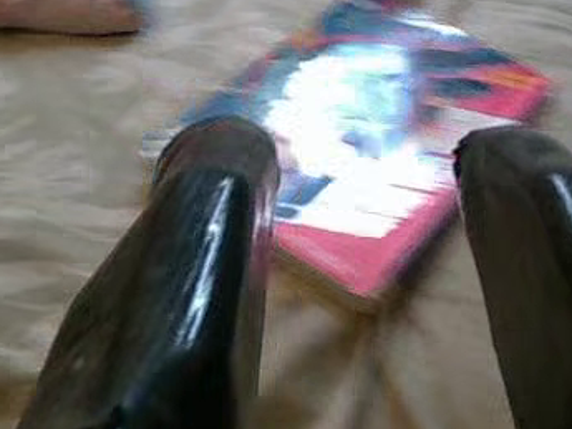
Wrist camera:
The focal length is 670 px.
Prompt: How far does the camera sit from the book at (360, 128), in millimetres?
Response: Looks like 360 millimetres.

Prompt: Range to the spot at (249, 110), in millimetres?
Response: I'd estimate 367 millimetres.

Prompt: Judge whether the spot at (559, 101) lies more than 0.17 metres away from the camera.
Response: Yes

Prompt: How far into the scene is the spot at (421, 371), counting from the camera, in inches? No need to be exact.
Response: 11 inches or so.

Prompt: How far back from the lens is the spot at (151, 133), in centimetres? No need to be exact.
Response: That's 38 centimetres.

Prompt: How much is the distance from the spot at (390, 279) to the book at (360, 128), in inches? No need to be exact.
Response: It's about 4 inches.

